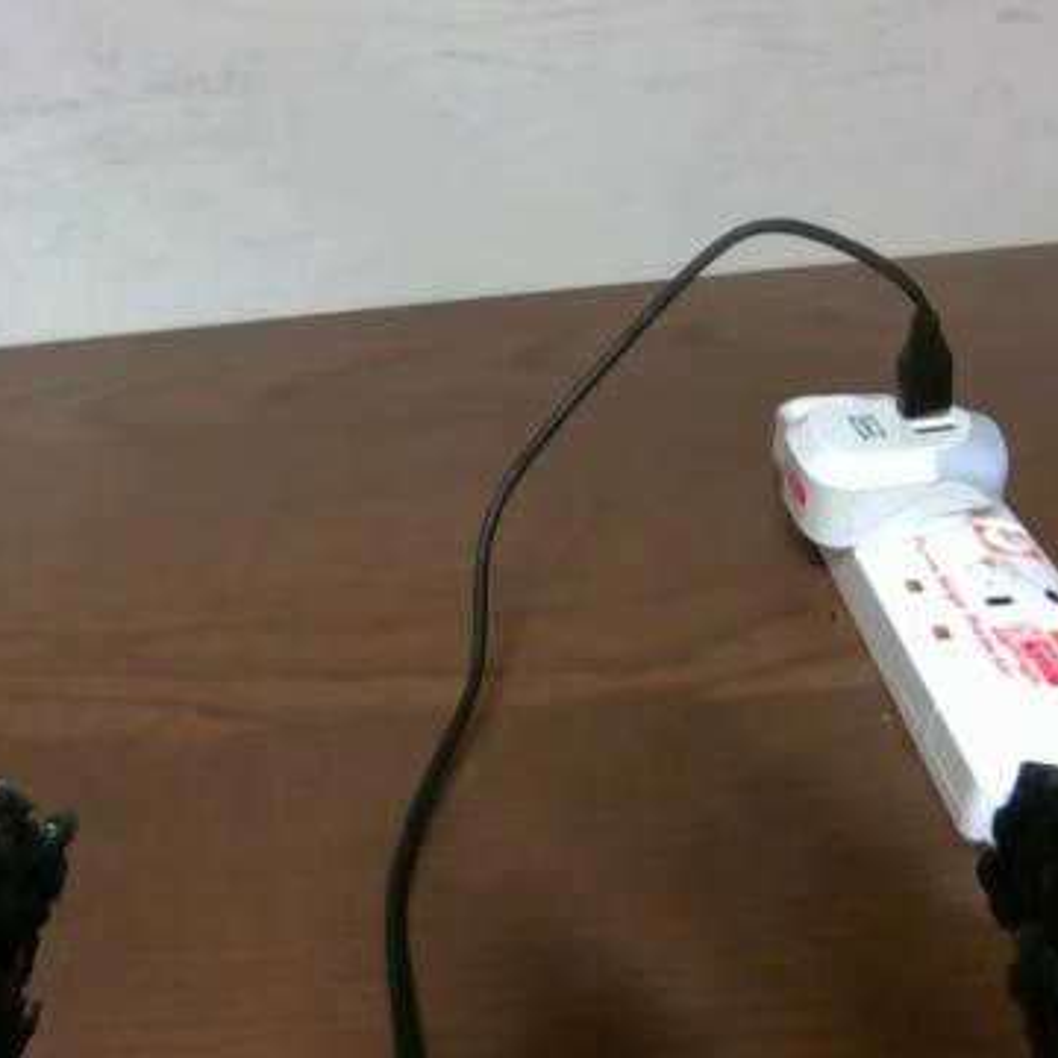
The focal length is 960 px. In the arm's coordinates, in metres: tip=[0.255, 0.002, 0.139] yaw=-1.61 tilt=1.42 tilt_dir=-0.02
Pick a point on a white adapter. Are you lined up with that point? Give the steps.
White adapter: at (1021, 689)
Spot straight below the gripper: below the picture
Gap right in the picture ≈ 0.134 m
Gap up in the picture ≈ 0.138 m
Picture right, in the arm's axes = (cos(yaw), sin(yaw)) = (cos(-1.61), sin(-1.61)) = (-0.039, -0.999)
Picture up, in the arm's axes = (-sin(yaw), cos(yaw)) = (0.999, -0.039)
Move = gap right * picture right + gap up * picture up = 0.134 * (-0.039, -0.999) + 0.138 * (0.999, -0.039) = (0.133, -0.139) m
New position = tip + move = (0.255, 0.002) + (0.133, -0.139) = (0.388, -0.137) m
Distance to move = sqrt(0.133^2 + (-0.139)^2) = 0.192 m
Lined up (within 0.02 m)? 0.192 >= 0.02, so no
